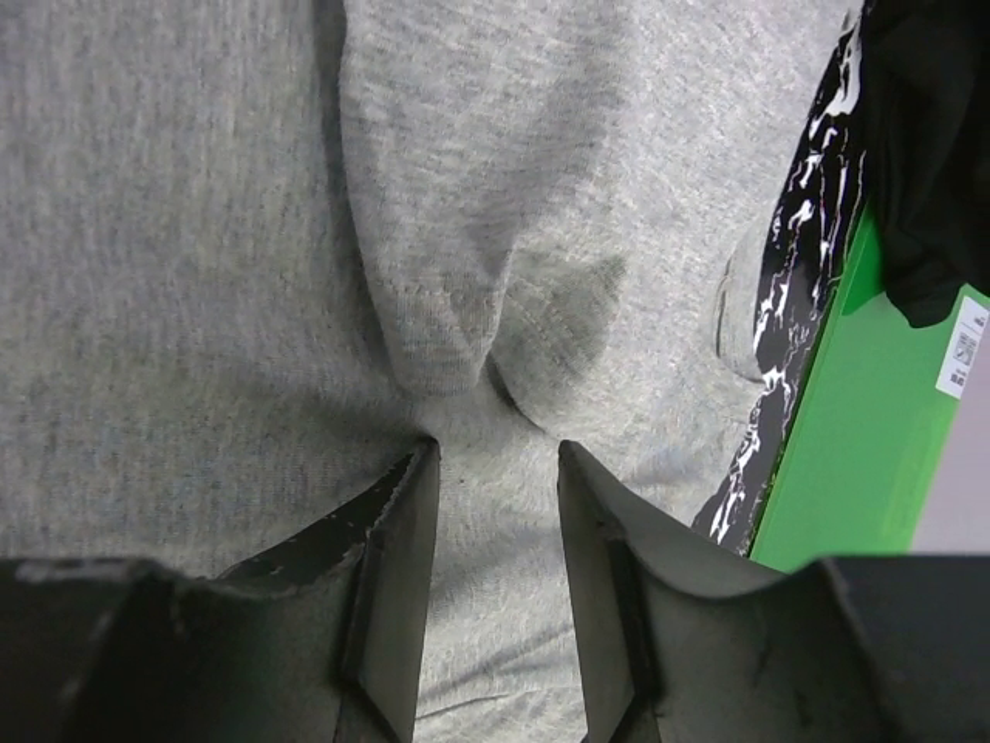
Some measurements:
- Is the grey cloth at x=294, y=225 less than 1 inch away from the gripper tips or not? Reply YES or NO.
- NO
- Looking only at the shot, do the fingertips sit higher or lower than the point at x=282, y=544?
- higher
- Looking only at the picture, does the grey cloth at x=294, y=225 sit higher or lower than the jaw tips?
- higher
